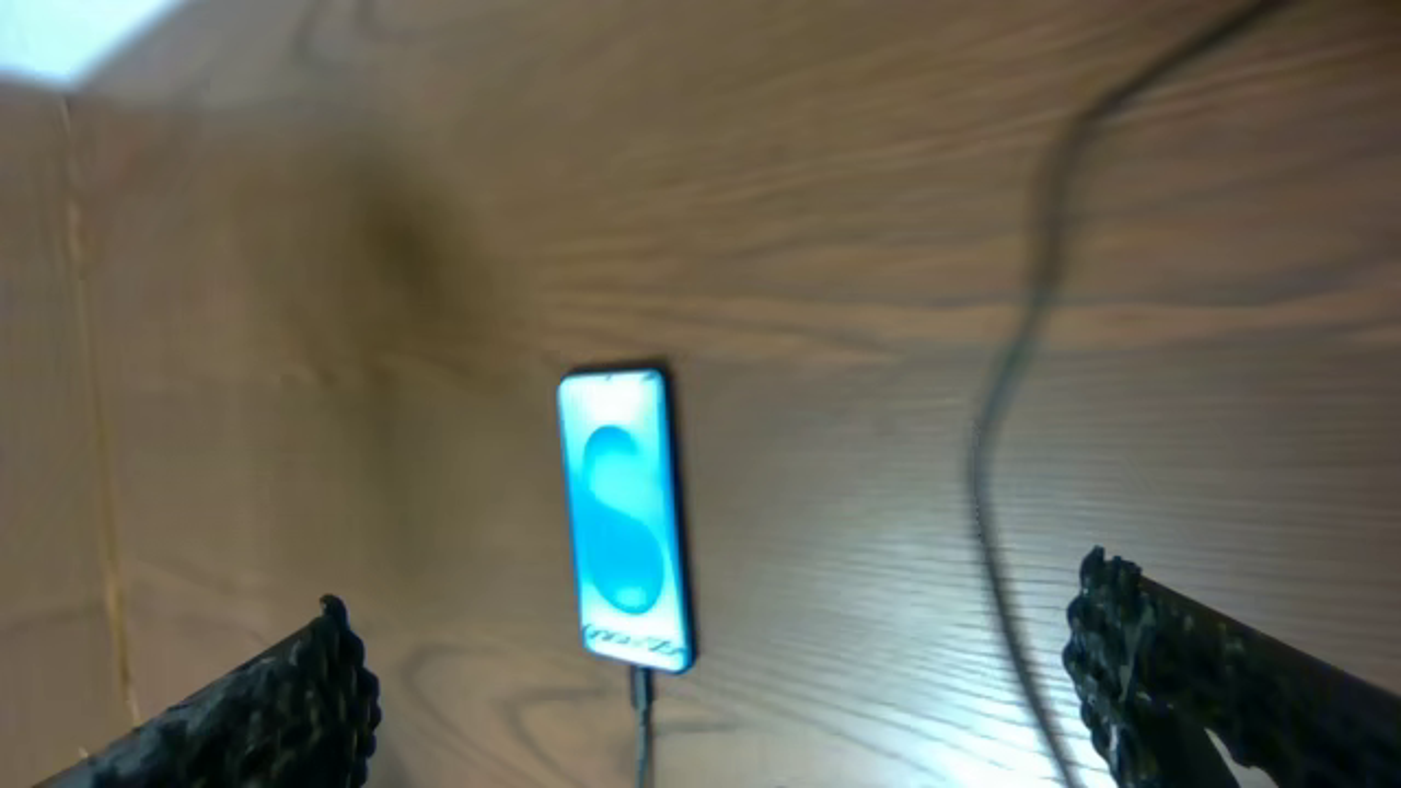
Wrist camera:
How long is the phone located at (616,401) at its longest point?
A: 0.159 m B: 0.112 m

A

